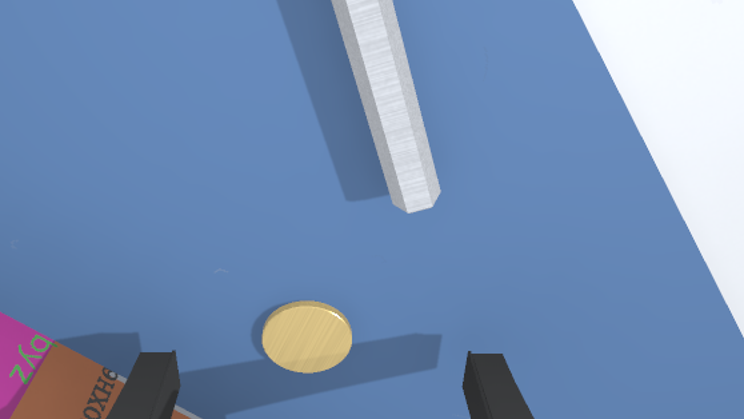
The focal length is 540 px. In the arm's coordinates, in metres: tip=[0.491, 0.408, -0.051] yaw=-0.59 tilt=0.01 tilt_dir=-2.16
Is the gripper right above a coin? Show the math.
Coin: pixel (307, 336)
Spot straight below the gripper: (322, 348)
Offset right in the picture ≈ -0.004 m
Offset up in the picture ≈ 0.004 m
Picture right, in the arm's axes = (cos(yaw), sin(yaw)) = (cos(-0.59), sin(-0.59)) = (0.831, -0.556)
Picture up, in the arm's axes = (-sin(yaw), cos(yaw)) = (0.556, 0.831)
Move = offset right × picture right + offset up × picture up = -0.004 × (0.831, -0.556) + 0.004 × (0.556, 0.831) = (-0.001, 0.006) m
Target = tip + move = (0.491, 0.408) + (-0.001, 0.006) = (0.490, 0.414) m
Distance to move = √((-0.001)² + 0.006²) = 0.006 m
Lined up (within 0.02 m)? 0.006 < 0.02, so yes
